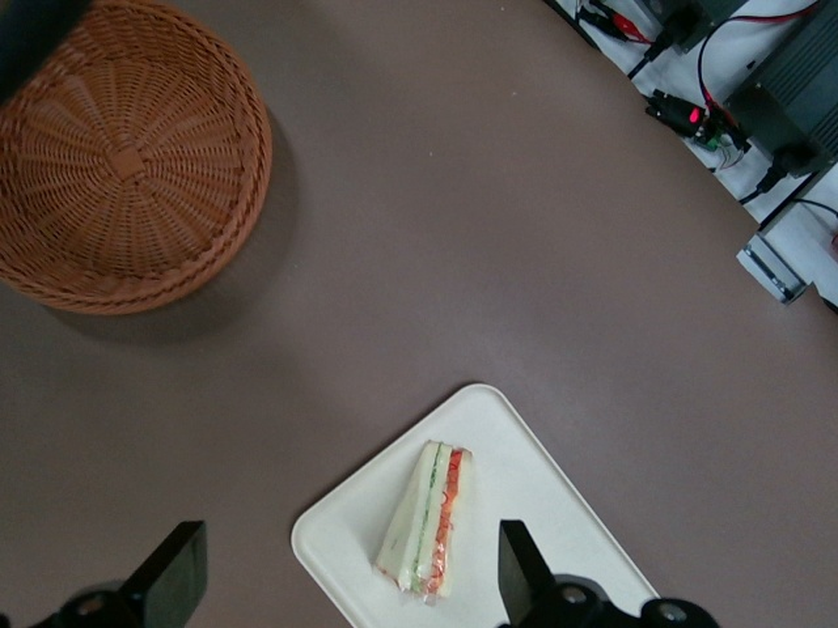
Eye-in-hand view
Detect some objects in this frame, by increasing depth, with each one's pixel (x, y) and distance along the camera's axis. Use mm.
- wrapped sandwich: [415, 551]; 472 mm
- black power supply: [787, 106]; 483 mm
- brown wicker basket: [135, 164]; 492 mm
- white tray: [337, 540]; 507 mm

